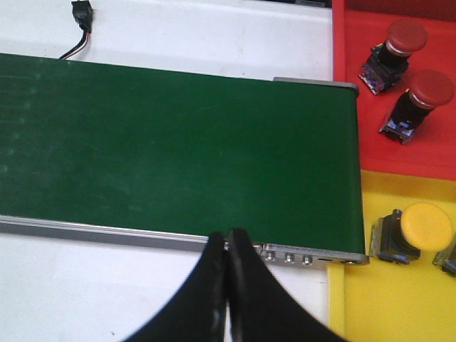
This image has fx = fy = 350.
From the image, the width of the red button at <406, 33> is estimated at 3.6 centimetres.
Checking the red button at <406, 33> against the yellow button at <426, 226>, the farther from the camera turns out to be the red button.
